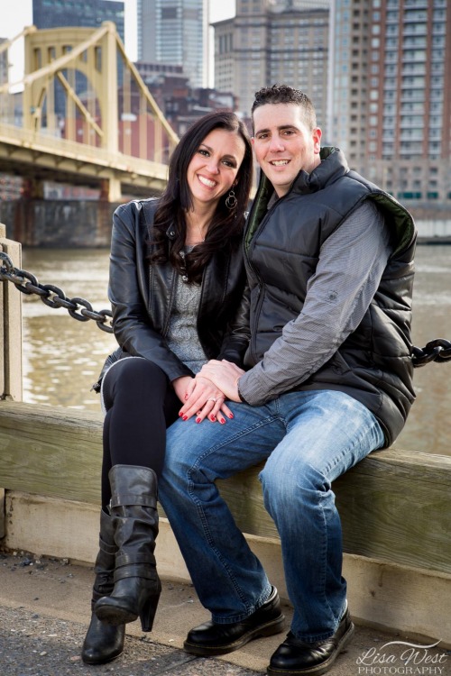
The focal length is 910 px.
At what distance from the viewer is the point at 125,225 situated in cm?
209

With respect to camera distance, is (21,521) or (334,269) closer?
(334,269)

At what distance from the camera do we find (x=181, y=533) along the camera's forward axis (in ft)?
5.88

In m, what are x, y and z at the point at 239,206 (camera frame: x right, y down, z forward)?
(0.03, -0.31, 2.17)

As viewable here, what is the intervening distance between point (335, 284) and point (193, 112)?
74565 millimetres

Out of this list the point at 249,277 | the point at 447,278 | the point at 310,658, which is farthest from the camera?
the point at 447,278

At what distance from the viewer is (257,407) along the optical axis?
188cm

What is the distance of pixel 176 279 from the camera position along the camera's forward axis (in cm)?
208

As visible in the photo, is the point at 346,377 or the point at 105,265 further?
the point at 105,265

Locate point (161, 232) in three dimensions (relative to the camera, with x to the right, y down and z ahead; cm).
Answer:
(-15, -24, 207)

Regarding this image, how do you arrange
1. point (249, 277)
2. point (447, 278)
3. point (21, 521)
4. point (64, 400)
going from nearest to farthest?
point (249, 277) < point (21, 521) < point (64, 400) < point (447, 278)

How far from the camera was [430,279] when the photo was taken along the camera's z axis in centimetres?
1964

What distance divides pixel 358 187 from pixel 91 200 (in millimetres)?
28021

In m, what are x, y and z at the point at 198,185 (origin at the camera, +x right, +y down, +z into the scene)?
(-0.06, -0.36, 2.11)

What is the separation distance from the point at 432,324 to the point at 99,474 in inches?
429

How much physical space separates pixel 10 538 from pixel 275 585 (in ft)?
2.44

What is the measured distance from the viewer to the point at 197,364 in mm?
2064

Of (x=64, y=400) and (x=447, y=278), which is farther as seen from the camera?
(x=447, y=278)

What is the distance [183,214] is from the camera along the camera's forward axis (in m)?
2.14

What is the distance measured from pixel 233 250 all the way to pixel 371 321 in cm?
45

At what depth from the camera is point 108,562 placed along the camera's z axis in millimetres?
1762

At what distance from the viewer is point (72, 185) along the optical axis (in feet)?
89.7

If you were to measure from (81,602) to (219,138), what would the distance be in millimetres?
1103
